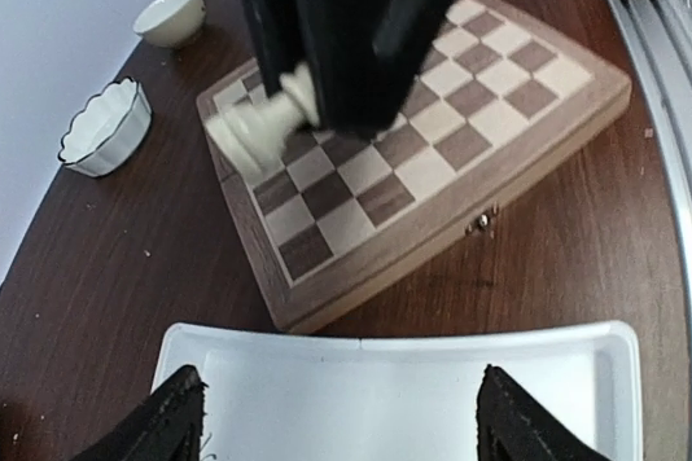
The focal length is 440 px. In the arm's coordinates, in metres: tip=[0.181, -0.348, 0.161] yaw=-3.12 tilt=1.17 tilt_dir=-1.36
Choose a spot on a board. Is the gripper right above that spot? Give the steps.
Board: pixel (508, 96)
Spot straight below the gripper: (453, 433)
Error right in the picture ≈ 0.073 m
Error up in the picture ≈ 0.202 m
Picture right, in the arm's axes = (cos(yaw), sin(yaw)) = (cos(-3.12), sin(-3.12)) = (-1.000, -0.022)
Picture up, in the arm's axes = (-sin(yaw), cos(yaw)) = (0.022, -1.000)
Move = error right × picture right + error up × picture up = 0.073 × (-1.000, -0.022) + 0.202 × (0.022, -1.000) = (-0.069, -0.204) m
Goal = tip + move = (0.181, -0.348) + (-0.069, -0.204) = (0.112, -0.552) m
Length of the move = √((-0.069)² + (-0.204)²) = 0.215 m
Lined up (within 0.02 m)? 0.215 ≥ 0.02, so no
